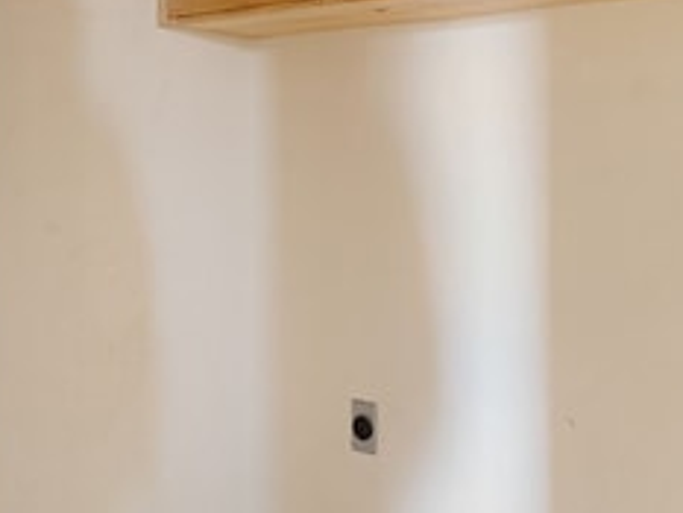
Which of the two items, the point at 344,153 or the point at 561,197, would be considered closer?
the point at 561,197

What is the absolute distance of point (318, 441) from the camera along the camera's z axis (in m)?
2.06

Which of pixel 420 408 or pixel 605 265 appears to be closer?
pixel 605 265

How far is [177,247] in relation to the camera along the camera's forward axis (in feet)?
6.38

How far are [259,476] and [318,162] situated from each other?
32.4 inches

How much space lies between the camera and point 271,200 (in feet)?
6.80

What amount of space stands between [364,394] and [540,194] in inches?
25.3

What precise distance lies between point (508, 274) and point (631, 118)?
0.41 meters

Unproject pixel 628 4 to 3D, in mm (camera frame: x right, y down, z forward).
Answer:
(554, -487, 1501)

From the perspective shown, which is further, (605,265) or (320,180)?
(320,180)

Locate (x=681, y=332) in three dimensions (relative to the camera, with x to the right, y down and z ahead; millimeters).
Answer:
(636, 136, 1517)

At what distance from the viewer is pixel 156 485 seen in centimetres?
196

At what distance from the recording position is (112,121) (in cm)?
177

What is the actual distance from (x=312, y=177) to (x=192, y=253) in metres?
0.34

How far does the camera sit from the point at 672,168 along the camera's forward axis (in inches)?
58.6

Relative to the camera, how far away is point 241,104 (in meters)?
2.05

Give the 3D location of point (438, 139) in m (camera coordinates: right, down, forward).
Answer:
(0.22, -0.26, 1.77)

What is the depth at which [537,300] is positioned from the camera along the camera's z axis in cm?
168

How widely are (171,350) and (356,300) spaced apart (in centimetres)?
44

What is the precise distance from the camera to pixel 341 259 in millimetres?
1962

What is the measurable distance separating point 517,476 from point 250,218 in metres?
0.89
